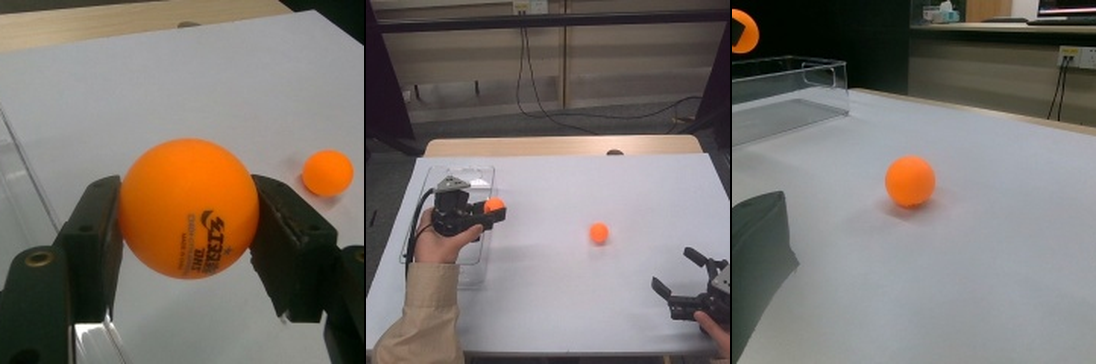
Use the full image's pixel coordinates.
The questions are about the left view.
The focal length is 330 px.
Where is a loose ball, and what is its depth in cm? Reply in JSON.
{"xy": [328, 173], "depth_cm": 27.2}
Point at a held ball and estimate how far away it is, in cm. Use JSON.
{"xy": [185, 206], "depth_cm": 7.1}
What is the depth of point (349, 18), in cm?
87.5
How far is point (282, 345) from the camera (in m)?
0.211
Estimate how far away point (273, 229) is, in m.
0.073
